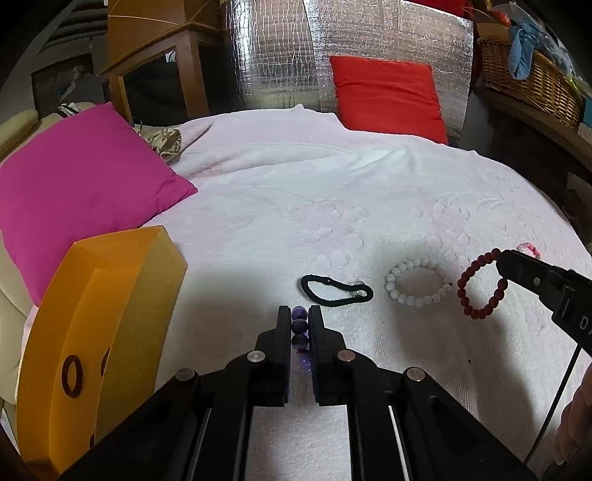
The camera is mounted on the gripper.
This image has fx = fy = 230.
Pick the nearer of the surface at [433, 376] and the surface at [144, 158].
1. the surface at [144, 158] 2. the surface at [433, 376]
Answer: 2.
Pick the nearer of the surface at [445, 257] and the surface at [161, 230].
1. the surface at [161, 230] 2. the surface at [445, 257]
Answer: 1.
Pick the nearer of the surface at [144, 180] and the surface at [270, 292].
1. the surface at [270, 292] 2. the surface at [144, 180]
Answer: 1.
Give me the range from the camera to the surface at [223, 105].
1. 648 cm 2. 73 cm 3. 151 cm 4. 313 cm
Answer: 2.
Work out how far the surface at [270, 292] is from the surface at [223, 105].
1. 136 cm 2. 85 cm 3. 217 cm
Answer: 2.
How far is the surface at [144, 158] located from the surface at [144, 180]?
1. 3 cm 2. 5 cm 3. 9 cm 4. 2 cm
Answer: 2.
